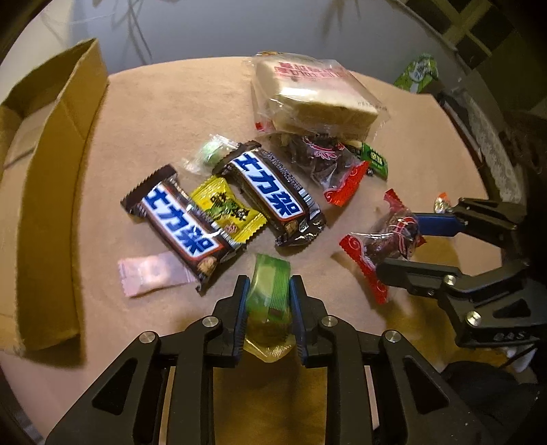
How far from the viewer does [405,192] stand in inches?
7.17

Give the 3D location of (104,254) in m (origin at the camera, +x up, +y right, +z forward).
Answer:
(-0.016, -0.105, 0.103)

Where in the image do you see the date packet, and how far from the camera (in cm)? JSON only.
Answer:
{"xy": [390, 236], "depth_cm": 12.1}

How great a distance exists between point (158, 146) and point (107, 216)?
6.2 cm

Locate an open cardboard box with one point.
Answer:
[51,205]

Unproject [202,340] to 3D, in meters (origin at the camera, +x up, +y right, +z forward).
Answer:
(-0.040, -0.024, 0.066)

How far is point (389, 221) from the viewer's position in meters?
0.128

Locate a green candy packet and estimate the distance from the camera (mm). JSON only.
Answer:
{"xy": [272, 274], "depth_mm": 120}

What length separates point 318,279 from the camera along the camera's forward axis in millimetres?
134

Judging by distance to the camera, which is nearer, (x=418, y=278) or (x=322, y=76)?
(x=418, y=278)

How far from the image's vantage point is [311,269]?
135mm

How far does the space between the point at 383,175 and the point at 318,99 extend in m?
0.103

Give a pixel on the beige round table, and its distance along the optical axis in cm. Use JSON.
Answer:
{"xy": [154, 113], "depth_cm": 13.7}

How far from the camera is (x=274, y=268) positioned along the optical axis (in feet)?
0.401

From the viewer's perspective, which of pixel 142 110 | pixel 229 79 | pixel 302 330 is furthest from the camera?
pixel 229 79

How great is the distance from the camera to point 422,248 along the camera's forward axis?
16.7cm

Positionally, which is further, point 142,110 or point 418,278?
point 142,110

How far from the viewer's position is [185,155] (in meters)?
0.133

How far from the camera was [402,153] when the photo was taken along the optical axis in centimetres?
20.1

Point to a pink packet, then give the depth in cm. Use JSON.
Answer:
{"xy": [150, 277], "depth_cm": 10.6}

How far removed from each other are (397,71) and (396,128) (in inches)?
28.72

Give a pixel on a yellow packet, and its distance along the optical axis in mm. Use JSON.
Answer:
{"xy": [226, 209], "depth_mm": 128}

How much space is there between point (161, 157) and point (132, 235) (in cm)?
5.8
